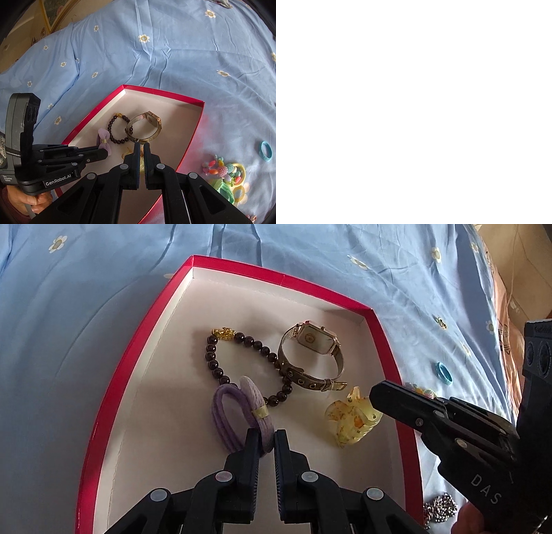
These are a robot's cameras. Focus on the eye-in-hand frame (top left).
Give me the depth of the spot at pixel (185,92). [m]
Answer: 0.223 meters
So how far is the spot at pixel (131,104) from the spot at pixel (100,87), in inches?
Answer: 8.8 inches
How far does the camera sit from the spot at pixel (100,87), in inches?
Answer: 15.6 inches
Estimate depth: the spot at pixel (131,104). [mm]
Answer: 249 millimeters
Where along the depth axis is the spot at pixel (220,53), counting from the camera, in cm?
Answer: 23.7 centimeters
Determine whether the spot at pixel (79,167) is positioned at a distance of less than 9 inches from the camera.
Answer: yes
